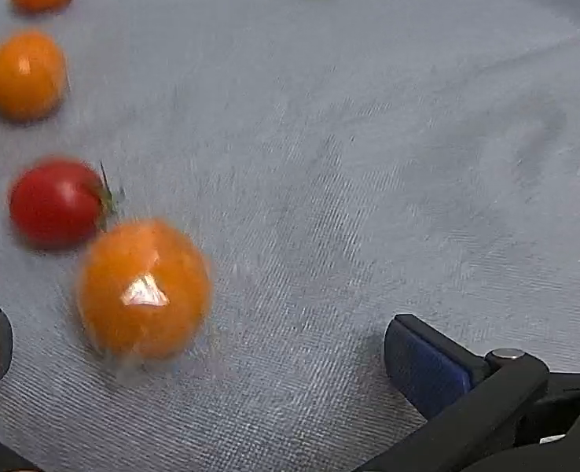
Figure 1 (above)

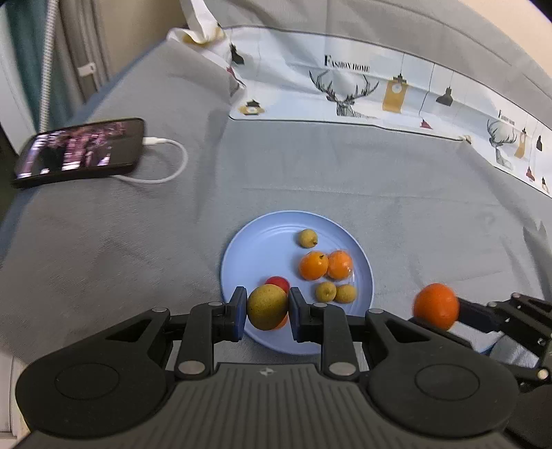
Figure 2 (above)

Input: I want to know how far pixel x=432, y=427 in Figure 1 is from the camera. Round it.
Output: Close to 8 cm.
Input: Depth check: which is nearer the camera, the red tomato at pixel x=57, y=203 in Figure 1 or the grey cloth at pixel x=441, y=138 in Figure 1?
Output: It looks like the red tomato is nearer.
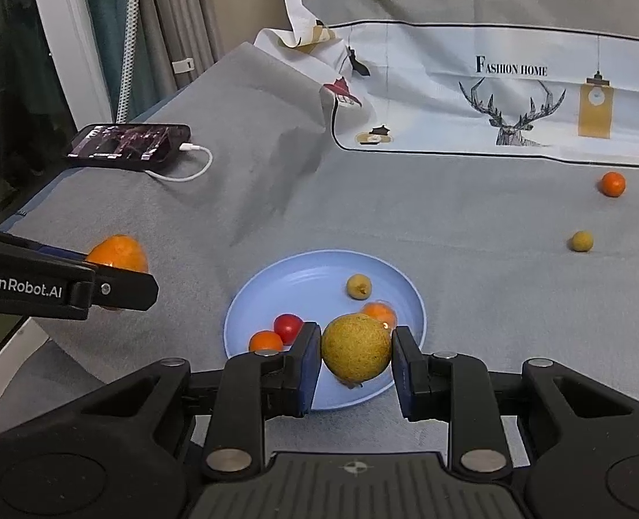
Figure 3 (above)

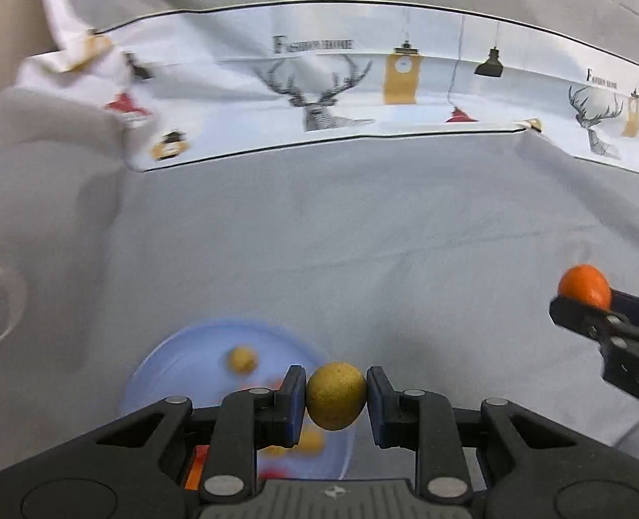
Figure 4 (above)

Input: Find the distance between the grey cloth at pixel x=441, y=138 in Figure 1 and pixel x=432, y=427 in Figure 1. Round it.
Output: About 17 cm, straight-line.
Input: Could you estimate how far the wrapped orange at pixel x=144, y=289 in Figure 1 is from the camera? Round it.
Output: Looks like 15 cm.
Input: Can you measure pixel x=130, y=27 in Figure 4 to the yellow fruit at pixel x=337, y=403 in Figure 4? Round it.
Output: 58 cm or so.
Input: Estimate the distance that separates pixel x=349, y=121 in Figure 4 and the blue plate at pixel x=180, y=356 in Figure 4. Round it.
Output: It's about 44 cm.
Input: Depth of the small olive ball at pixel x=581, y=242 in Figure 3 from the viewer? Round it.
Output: Estimated at 46 cm.
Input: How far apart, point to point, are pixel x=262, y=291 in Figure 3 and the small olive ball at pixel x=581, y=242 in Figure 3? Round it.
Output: ~38 cm
